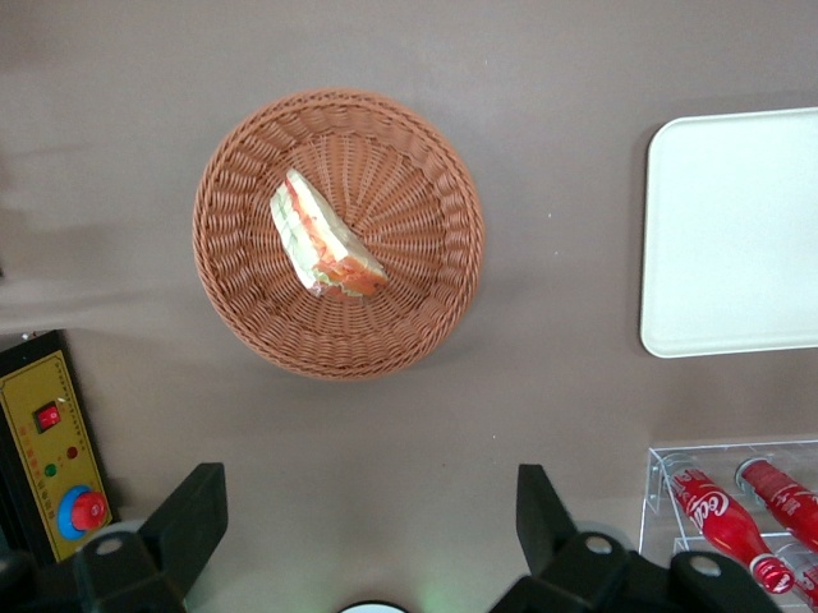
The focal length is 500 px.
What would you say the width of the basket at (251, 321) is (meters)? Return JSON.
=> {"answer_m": 0.290}
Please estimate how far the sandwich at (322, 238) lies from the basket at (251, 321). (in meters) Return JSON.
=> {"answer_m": 0.150}
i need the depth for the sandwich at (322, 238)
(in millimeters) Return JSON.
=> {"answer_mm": 441}
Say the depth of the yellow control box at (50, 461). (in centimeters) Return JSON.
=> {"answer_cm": 53.3}
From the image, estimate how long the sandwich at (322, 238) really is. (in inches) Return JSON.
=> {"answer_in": 5.4}
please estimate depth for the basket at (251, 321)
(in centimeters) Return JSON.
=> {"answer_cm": 53.1}
